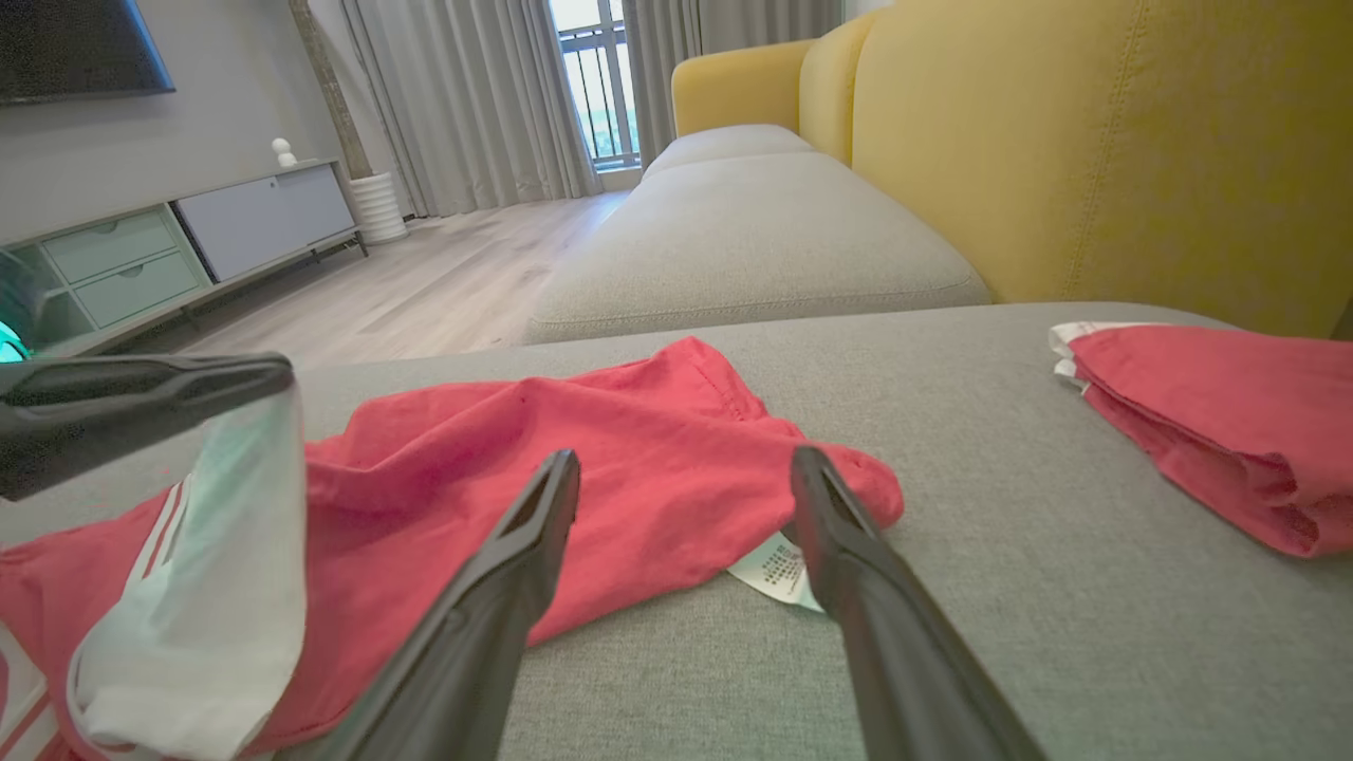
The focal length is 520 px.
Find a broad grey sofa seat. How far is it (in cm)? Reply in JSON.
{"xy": [761, 244], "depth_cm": 63.5}
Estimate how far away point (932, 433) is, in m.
0.25
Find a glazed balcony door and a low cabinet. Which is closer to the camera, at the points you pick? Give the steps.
Glazed balcony door: at (604, 84), depth ≈ 329.5 cm
Low cabinet: at (264, 216), depth ≈ 214.3 cm
Comparison: 214.3 < 329.5
Closer: low cabinet
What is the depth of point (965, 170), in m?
0.65
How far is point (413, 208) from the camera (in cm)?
361.6
